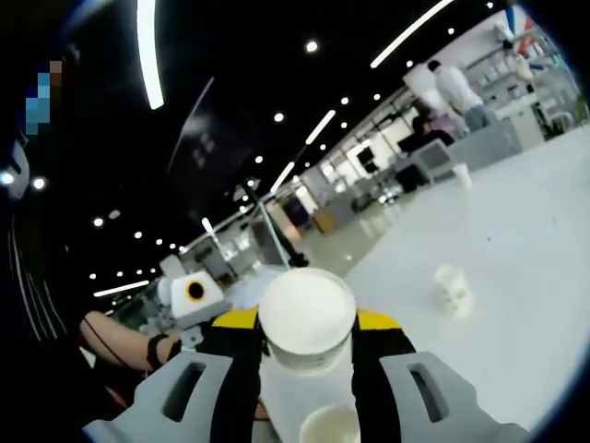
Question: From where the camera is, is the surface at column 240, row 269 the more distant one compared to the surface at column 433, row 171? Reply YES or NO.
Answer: YES

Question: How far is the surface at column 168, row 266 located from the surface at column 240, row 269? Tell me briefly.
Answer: Somewhere around 2.69 metres.

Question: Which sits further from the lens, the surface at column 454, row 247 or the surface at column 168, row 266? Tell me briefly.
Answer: It's the surface at column 168, row 266.

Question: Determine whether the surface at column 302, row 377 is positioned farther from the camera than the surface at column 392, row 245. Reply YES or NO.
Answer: NO

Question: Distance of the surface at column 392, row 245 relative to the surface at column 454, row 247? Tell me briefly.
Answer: They're about 0.29 metres apart.

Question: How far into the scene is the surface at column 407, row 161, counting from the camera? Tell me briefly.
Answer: It's about 3.73 metres away.

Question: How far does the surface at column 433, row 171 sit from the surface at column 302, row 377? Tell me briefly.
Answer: I get 2.32 metres.

